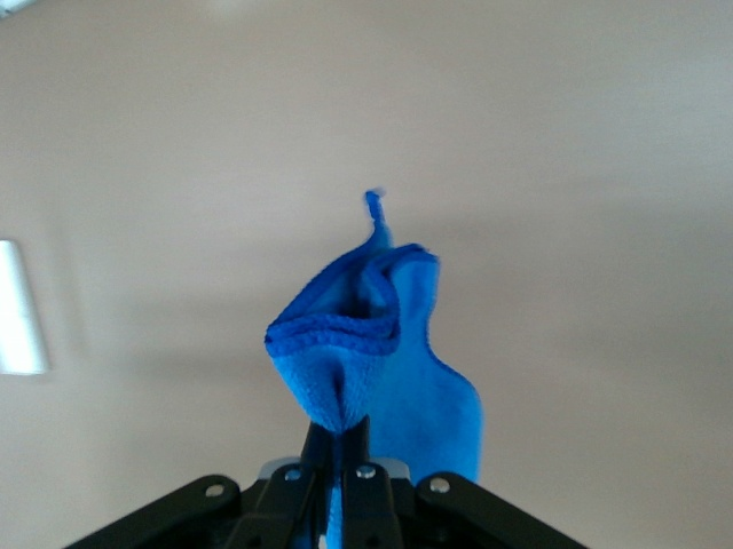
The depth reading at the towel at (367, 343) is 14.1 cm.
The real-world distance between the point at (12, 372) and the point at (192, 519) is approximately 95.2 cm.
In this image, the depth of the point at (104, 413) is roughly 76.5 cm.
